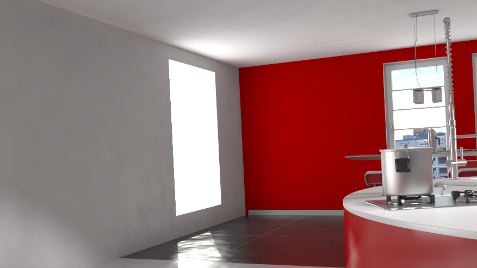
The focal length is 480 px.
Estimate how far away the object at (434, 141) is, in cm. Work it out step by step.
Endpoints: (432, 128), (433, 152)
True span ≈ 27.8 cm
Apparent span = sqrt((433 - 432)^2 + (152 - 128)^2) = 24 px
Depth = focal length * true span / apparent span = 480 * 27.8 / 24 = 556.0 cm
